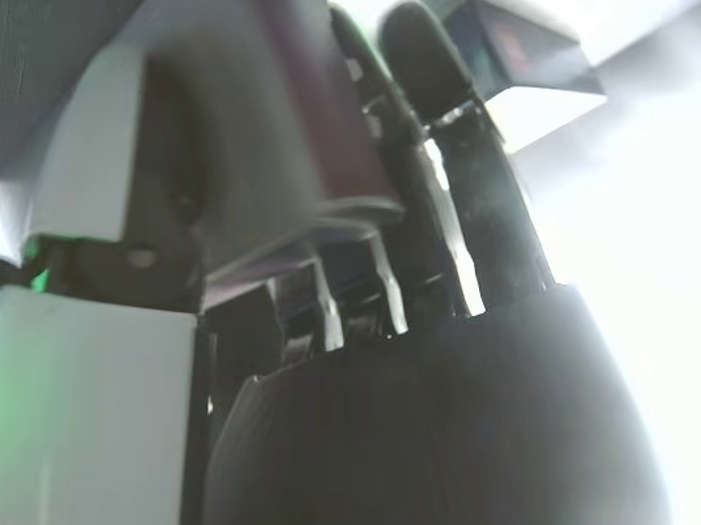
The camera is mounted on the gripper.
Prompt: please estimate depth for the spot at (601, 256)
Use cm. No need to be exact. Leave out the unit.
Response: 49

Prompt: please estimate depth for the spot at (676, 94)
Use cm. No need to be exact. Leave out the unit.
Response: 39

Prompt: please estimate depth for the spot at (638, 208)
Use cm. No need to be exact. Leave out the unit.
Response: 46

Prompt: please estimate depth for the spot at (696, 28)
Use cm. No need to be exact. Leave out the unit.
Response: 35

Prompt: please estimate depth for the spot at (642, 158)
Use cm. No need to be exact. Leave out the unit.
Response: 44

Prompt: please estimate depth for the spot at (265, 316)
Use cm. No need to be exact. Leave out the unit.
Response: 77

